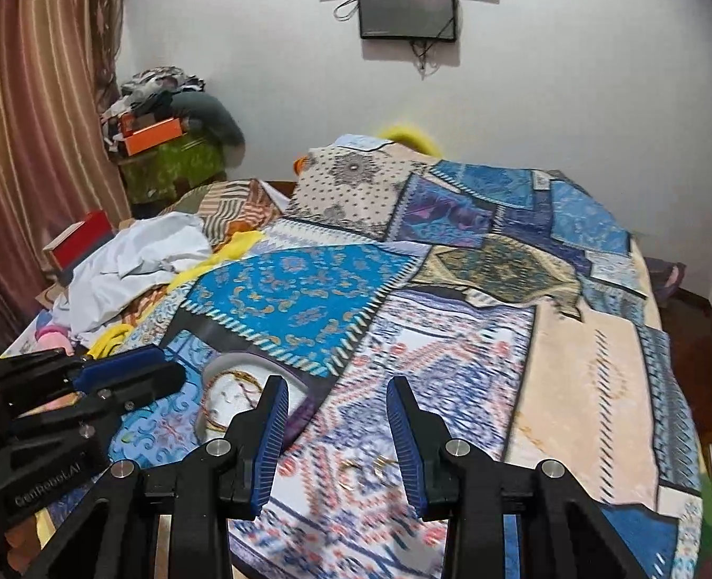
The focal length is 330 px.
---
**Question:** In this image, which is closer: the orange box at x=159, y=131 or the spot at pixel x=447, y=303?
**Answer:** The spot at pixel x=447, y=303

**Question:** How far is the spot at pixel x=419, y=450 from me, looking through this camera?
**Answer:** 3.2 in

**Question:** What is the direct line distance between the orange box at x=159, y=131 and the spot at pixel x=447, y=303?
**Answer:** 58.4 in

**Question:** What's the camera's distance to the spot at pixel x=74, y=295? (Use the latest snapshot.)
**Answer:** 23.7 in

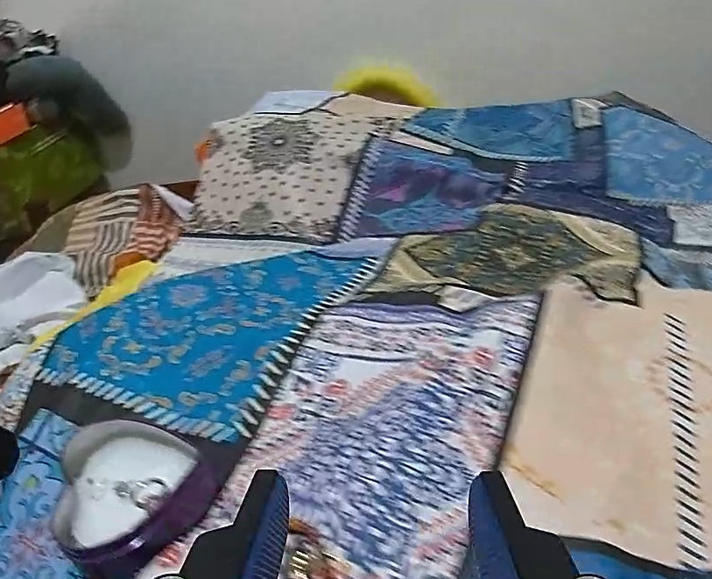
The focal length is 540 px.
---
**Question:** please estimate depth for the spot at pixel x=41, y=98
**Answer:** 54.9 in

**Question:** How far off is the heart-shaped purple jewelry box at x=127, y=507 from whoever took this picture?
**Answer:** 10.3 in

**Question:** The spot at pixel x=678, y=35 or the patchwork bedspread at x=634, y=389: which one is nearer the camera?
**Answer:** The patchwork bedspread at x=634, y=389

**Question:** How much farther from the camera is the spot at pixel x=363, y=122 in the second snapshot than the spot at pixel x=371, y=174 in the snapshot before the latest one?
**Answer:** 4.6 in

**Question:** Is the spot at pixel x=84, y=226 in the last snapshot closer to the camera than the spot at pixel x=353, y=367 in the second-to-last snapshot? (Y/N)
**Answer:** N

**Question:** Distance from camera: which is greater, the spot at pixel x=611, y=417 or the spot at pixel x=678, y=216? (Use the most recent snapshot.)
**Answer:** The spot at pixel x=678, y=216

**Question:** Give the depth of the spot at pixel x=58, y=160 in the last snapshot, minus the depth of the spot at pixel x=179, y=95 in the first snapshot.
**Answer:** 12.8 in

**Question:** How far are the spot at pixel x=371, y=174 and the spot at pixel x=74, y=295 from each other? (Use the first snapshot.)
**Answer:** 31.0 in

